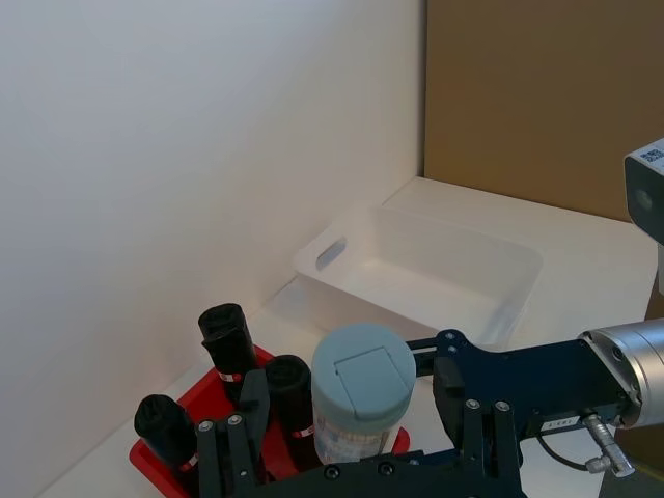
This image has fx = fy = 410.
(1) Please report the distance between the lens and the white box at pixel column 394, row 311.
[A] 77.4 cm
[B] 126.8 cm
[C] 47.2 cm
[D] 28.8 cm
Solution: C
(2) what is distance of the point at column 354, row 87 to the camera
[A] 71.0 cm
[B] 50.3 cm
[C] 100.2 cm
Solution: A
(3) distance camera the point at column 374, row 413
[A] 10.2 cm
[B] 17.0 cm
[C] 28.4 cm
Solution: B
